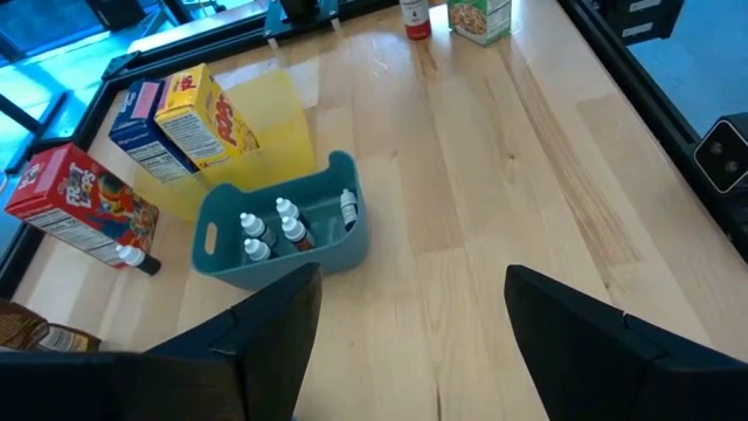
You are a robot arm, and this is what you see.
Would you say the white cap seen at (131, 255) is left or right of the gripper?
Pretty sure it's left.
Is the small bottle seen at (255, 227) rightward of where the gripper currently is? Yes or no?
no
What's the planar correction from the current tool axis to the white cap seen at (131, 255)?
To center the white cap seen at (131, 255) on the tool axis, the gripper moves 25.9 cm to the left and 11.3 cm down.
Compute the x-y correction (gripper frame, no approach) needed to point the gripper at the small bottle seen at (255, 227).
You'd move 12.5 cm to the left and 7.7 cm down.
